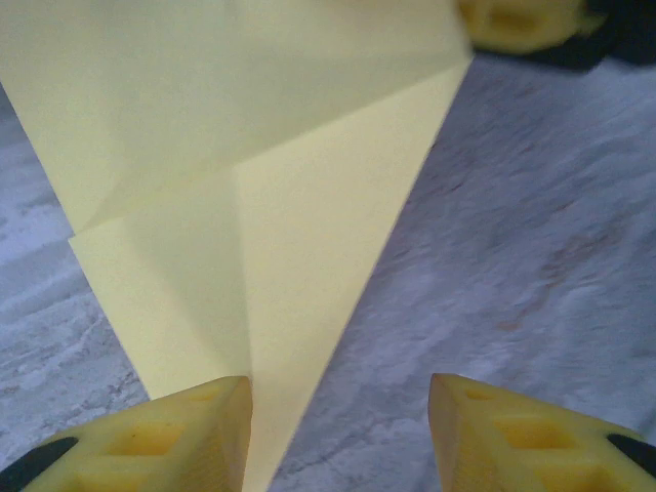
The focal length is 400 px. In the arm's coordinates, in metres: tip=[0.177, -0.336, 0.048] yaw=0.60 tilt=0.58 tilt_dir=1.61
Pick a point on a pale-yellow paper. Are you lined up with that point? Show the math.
Pale-yellow paper: at (162, 130)
Spot straight below the gripper: (303, 362)
Gap right in the image: about -0.040 m
Gap up in the image: about 0.067 m
Image right, in the arm's axes = (cos(yaw), sin(yaw)) = (cos(0.60), sin(0.60)) = (0.825, 0.565)
Image up, in the arm's axes = (-sin(yaw), cos(yaw)) = (-0.565, 0.825)
Move = gap right * image right + gap up * image up = -0.040 * (0.825, 0.565) + 0.067 * (-0.565, 0.825) = (-0.071, 0.033) m
New position = tip + move = (0.177, -0.336) + (-0.071, 0.033) = (0.106, -0.303) m
Length of the move = sqrt((-0.071)^2 + 0.033^2) = 0.078 m
Lined up (within 0.02 m)? 0.078 >= 0.02, so no
